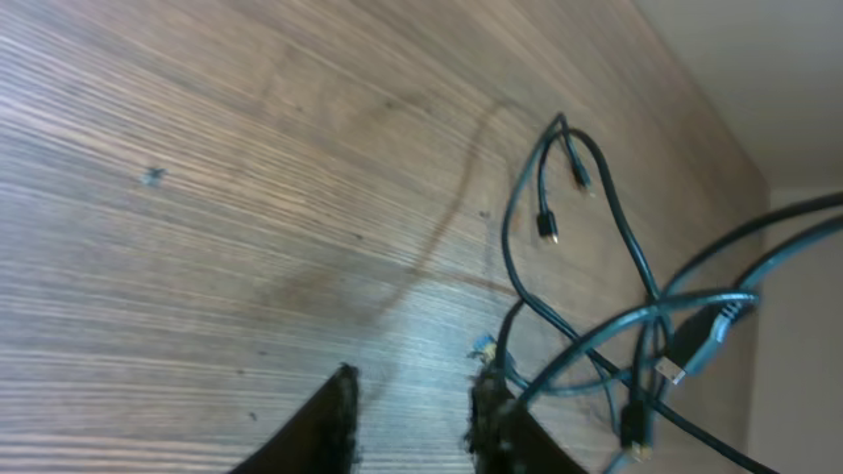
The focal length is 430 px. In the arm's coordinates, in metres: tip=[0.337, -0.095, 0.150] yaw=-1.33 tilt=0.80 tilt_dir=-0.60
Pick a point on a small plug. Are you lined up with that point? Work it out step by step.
Small plug: pixel (545, 221)
Going straight down, the gripper lands at: (230, 308)
Error right in the picture ≈ 0.268 m
Error up in the picture ≈ 0.062 m
Picture right, in the arm's axes = (cos(yaw), sin(yaw)) = (cos(-1.33), sin(-1.33)) = (0.238, -0.971)
Picture up, in the arm's axes = (-sin(yaw), cos(yaw)) = (0.971, 0.238)
Move = error right × picture right + error up × picture up = 0.268 × (0.238, -0.971) + 0.062 × (0.971, 0.238) = (0.124, -0.245) m
Target = tip + move = (0.337, -0.095) + (0.124, -0.245) = (0.461, -0.340) m
Length of the move = √(0.124² + (-0.245)²) = 0.275 m
Lined up (within 0.02 m)? 0.275 ≥ 0.02, so no
